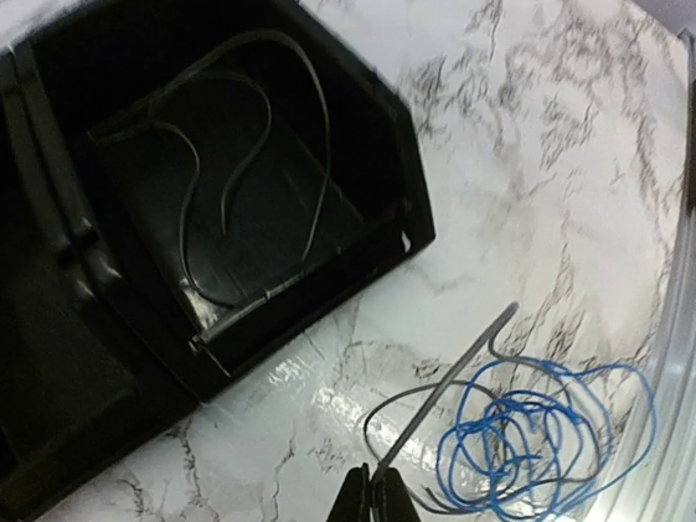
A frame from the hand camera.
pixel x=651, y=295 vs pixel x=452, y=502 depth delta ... 4.9 cm
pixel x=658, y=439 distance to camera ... 19.4 cm
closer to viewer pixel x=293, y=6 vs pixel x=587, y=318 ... pixel x=293, y=6
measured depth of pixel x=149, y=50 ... 18.7 cm
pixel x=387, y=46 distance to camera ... 25.4 cm
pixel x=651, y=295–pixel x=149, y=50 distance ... 33.3 cm
